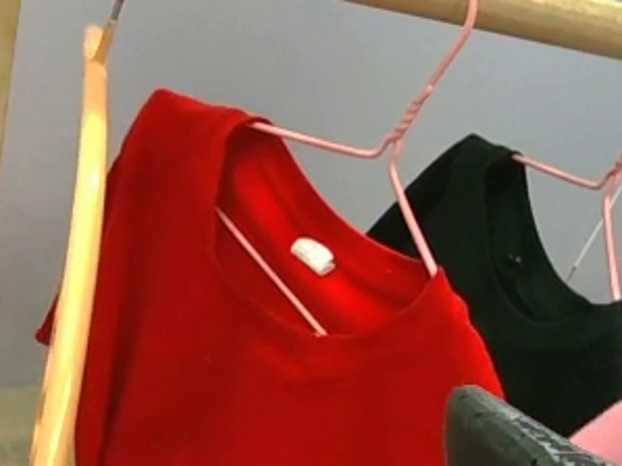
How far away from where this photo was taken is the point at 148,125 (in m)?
0.563

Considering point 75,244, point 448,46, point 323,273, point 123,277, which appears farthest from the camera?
point 448,46

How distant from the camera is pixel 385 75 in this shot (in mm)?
830

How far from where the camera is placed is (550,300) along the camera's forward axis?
0.529 meters

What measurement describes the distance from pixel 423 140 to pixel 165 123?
41.4cm

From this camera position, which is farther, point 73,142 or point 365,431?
point 73,142

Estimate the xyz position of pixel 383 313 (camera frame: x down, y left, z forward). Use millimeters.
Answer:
(44, -39, 445)

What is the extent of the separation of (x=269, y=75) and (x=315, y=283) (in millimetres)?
352

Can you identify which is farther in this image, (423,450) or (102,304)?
(102,304)

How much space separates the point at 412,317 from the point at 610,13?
0.598 feet

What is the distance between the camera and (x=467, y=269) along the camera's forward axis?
62.7 cm

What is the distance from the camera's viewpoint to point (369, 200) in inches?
36.09

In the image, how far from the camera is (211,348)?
0.537 m

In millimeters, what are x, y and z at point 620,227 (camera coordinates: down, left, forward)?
(-5, -396, 1072)

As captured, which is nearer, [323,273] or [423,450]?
[423,450]

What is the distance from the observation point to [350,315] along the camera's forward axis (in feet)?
1.498

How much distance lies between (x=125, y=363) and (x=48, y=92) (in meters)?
0.251

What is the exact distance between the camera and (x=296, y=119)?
0.813m

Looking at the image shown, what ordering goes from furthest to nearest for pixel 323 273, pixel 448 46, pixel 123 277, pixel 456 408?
pixel 448 46
pixel 123 277
pixel 323 273
pixel 456 408

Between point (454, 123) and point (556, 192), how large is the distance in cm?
21.0

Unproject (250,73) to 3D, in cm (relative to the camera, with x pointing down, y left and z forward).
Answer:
(-14.9, 5.8, 76.6)

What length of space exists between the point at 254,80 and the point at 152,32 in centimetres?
11.2

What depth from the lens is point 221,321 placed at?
52.5 centimetres
